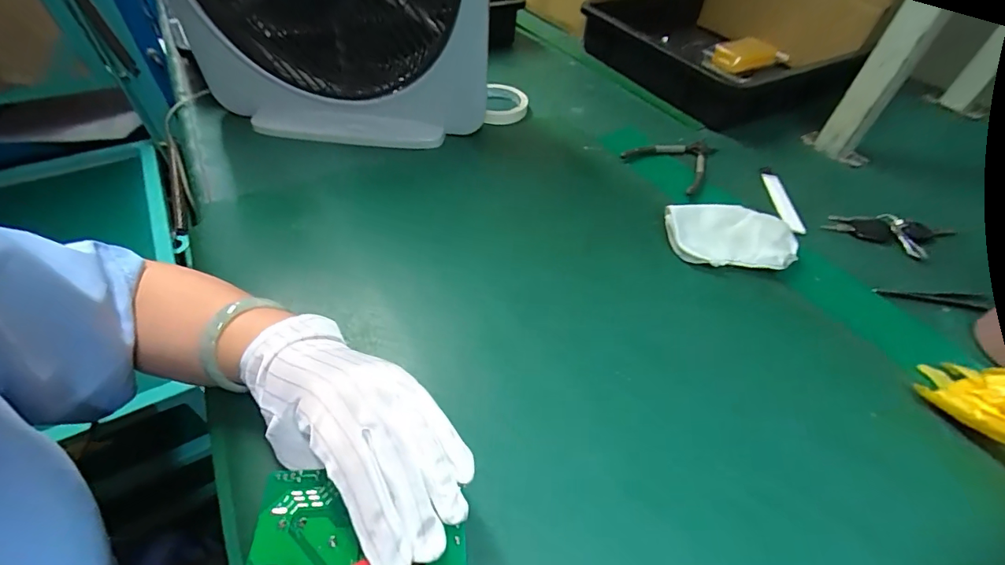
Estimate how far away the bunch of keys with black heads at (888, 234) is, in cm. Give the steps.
Edges: (821, 226), (955, 234)
True size across the line of sight ≈ 15.7 cm
Size in pixels = sqrt((955 - 821)^2 + (234 - 226)^2) = 134 px
Focal length ≈ 440 px
Distance from the camera = focal length * true size / size in pixels = 440 * 15.7 / 134 = 51.6 cm
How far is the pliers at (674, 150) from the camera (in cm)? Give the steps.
Edges: (624, 151), (698, 192)
True size across the line of sight ≈ 11.5 cm
Size in pixels = sqrt((698 - 624)^2 + (192 - 151)^2) = 85 px
Distance from the camera = focal length * true size / size in pixels = 440 * 11.5 / 85 = 59.5 cm
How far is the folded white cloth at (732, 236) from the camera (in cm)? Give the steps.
Edges: (666, 232), (797, 239)
True size across the line of sight ≈ 14.4 cm
Size in pixels = sqrt((797 - 666)^2 + (239 - 232)^2) = 131 px
Distance from the camera = focal length * true size / size in pixels = 440 * 14.4 / 131 = 48.4 cm
